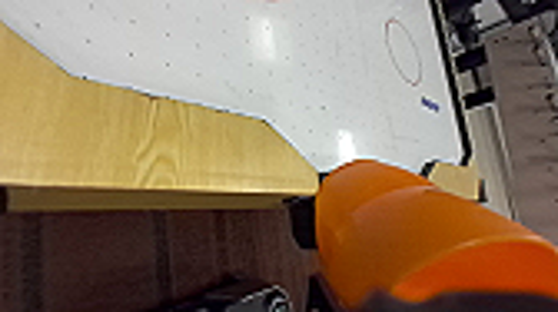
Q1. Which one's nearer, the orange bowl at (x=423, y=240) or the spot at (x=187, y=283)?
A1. The orange bowl at (x=423, y=240).

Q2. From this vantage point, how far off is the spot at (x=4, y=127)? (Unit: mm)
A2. Approx. 116 mm.

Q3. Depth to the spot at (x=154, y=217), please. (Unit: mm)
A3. Approx. 948 mm.

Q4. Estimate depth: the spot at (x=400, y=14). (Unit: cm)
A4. Approx. 56.5 cm.

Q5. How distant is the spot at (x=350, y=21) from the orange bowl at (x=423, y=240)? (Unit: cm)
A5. Approx. 38.0 cm.

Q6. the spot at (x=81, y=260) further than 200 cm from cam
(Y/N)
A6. N.

